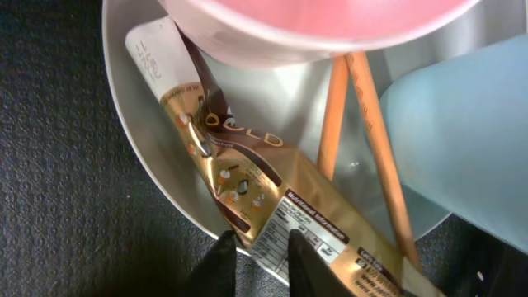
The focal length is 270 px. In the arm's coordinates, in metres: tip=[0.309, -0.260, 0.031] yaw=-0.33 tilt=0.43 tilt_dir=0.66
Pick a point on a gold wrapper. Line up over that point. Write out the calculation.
Gold wrapper: pixel (247, 178)
Where the gripper would land: (261, 243)
Offset right in the image ≈ -0.006 m
Offset up in the image ≈ 0.024 m
Image right, in the arm's axes = (cos(yaw), sin(yaw)) = (cos(-0.33), sin(-0.33)) = (0.946, -0.324)
Image up, in the arm's axes = (-sin(yaw), cos(yaw)) = (0.324, 0.946)
Move = offset right × image right + offset up × image up = -0.006 × (0.946, -0.324) + 0.024 × (0.324, 0.946) = (0.002, 0.025) m
Goal = tip + move = (0.309, -0.260) + (0.002, 0.025) = (0.311, -0.235) m
Length of the move = √(0.002² + 0.025²) = 0.025 m
Already lined up (within 0.02 m)? 0.025 ≥ 0.02, so no
